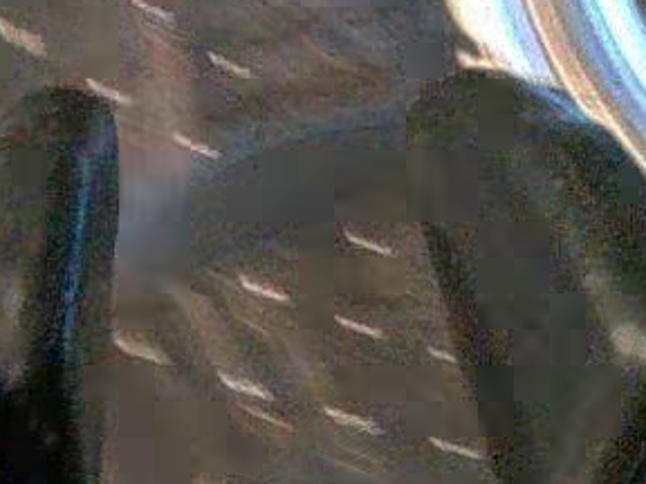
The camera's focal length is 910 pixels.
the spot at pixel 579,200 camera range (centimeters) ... 7.0
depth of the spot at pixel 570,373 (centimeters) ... 6.7
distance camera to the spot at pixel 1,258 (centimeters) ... 6.1
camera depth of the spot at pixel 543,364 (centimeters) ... 7.0
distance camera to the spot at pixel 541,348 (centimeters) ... 7.1
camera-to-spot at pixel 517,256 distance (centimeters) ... 7.3
